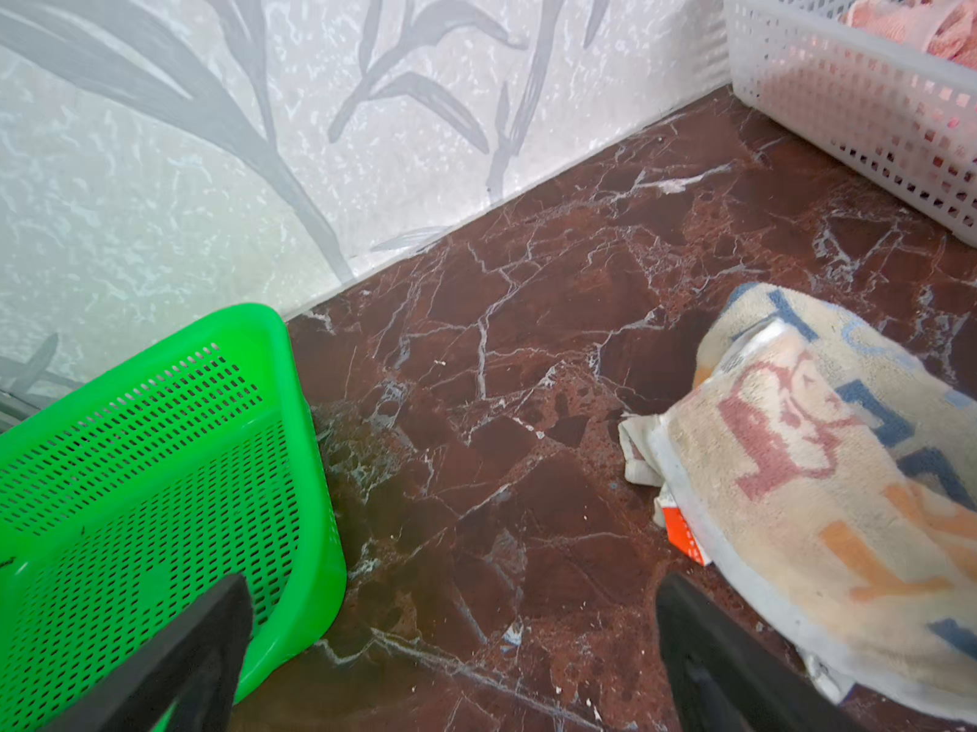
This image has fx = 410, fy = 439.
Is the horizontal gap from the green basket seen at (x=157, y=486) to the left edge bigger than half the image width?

no

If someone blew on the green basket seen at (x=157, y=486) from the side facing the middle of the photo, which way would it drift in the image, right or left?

left

